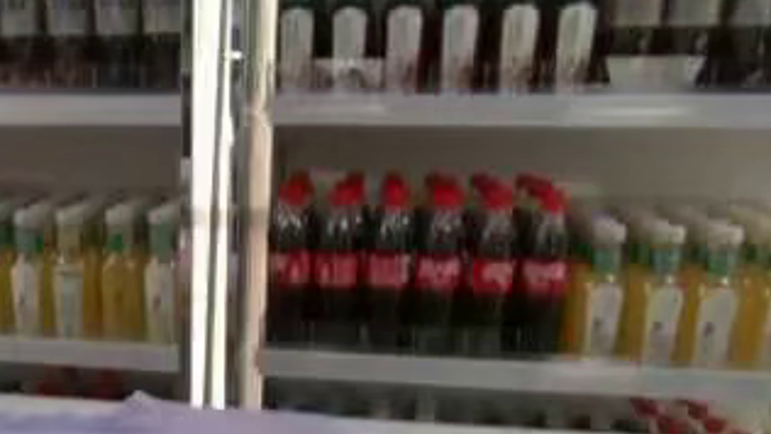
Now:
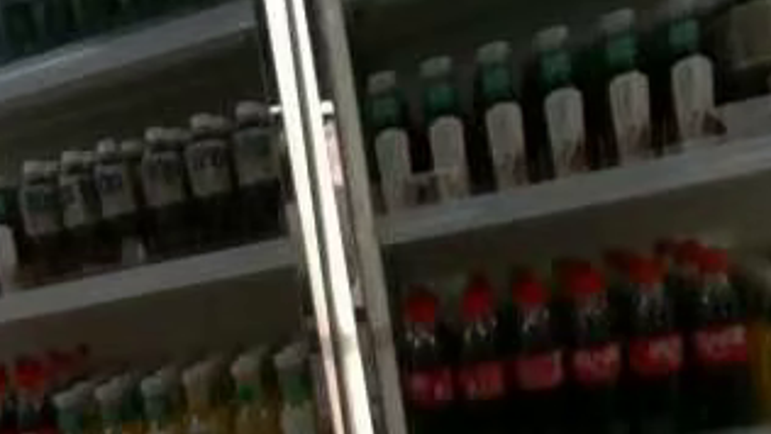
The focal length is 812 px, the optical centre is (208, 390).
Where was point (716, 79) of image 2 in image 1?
[597, 30]
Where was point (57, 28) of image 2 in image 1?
out of view
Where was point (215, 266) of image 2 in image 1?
[108, 110]
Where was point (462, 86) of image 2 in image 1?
out of view
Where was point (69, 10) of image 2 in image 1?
out of view
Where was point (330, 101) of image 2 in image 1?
out of view
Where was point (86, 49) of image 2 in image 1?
out of view
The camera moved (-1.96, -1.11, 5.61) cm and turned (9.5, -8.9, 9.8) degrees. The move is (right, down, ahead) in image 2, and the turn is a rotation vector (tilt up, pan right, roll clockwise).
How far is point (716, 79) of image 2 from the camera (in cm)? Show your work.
In image 1: (597, 30)
Lens distortion: small
Without the rotation = (597, 30) rotated by (-9.5, 8.9, -9.8) degrees = (673, 87)
Parallax in x = 673 - 716 = -43 px
Pixels from centre = 673 - 208 = 465 px
Depth = (focal length · move right - pixels from centre · move ahead) / parallax = (812 · (-1.96) - 465 · 5.61) / (-43) = (-1591.52 - 2608.65) / (-43) = -4200.17 / (-43) = 97.7 cm
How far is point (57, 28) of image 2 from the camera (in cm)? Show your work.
In image 1: out of view, so can't triangulate
Estimated depth ≈ 126.7 cm
